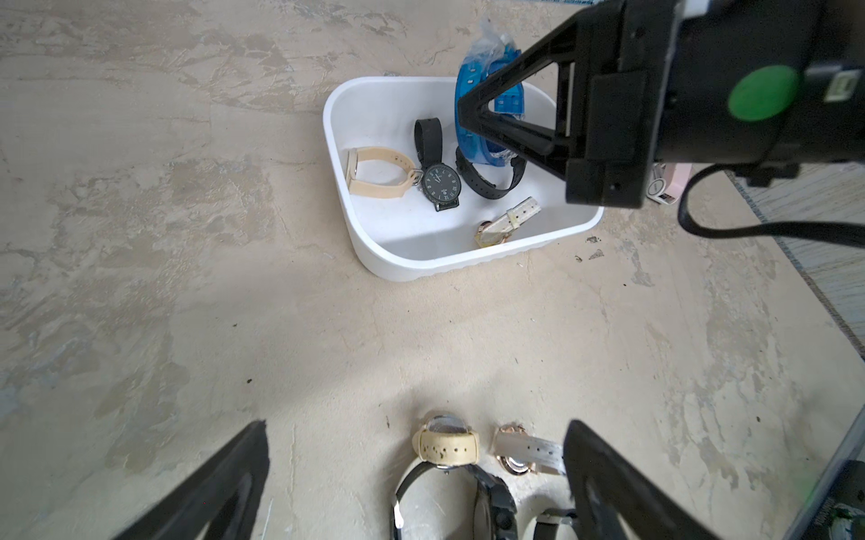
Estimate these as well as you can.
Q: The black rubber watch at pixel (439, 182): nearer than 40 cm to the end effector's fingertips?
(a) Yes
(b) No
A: (a) Yes
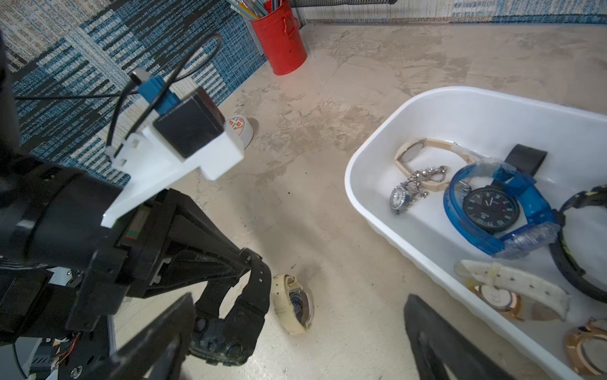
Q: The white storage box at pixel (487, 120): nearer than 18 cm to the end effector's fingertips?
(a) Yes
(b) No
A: (b) No
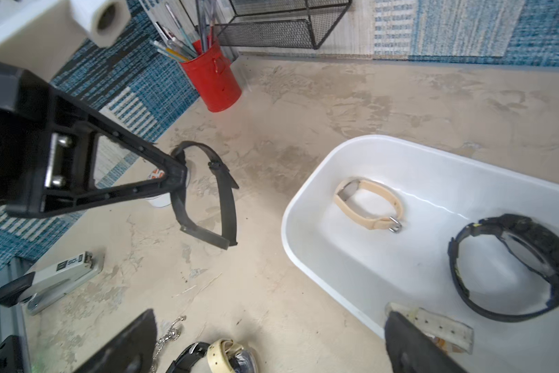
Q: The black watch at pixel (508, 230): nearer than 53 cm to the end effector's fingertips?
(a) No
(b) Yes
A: (b) Yes
